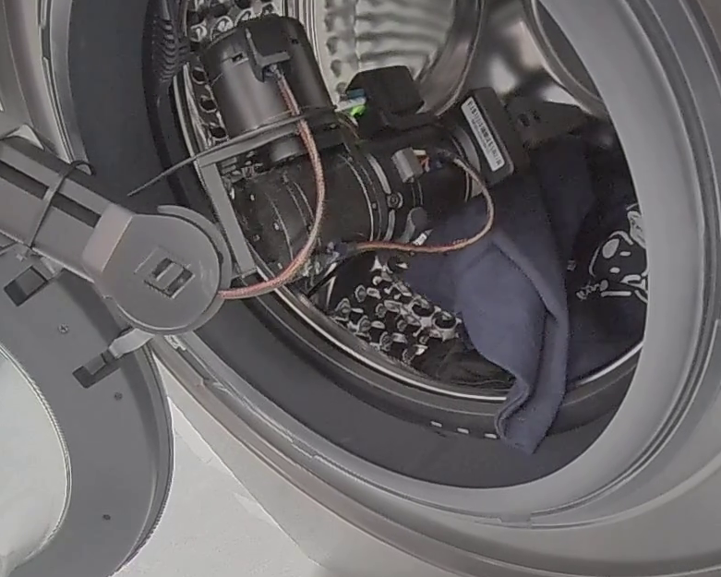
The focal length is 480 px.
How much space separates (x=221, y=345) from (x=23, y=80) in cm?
20.9

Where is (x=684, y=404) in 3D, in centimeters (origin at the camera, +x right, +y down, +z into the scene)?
(8.9, 2.9, 11.3)

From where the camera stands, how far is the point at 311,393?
0.335 metres

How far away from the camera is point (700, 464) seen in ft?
0.391

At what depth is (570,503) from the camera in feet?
0.562

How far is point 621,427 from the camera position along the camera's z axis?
0.439 ft

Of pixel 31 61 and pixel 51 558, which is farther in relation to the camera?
pixel 51 558

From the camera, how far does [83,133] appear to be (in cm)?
23.5

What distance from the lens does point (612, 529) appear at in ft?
0.535

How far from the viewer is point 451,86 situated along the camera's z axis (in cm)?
40.8

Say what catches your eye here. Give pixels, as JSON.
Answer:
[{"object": "garment", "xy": [521, 302]}]

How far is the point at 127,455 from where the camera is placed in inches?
13.58

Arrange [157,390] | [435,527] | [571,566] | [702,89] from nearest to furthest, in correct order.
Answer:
1. [702,89]
2. [571,566]
3. [435,527]
4. [157,390]

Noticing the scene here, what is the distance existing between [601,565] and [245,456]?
0.327 m

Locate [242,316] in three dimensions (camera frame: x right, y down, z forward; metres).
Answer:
(-0.086, 0.019, 0.347)

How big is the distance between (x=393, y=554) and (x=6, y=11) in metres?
0.438

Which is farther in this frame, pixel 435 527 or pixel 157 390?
pixel 157 390

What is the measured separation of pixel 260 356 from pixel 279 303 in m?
0.047
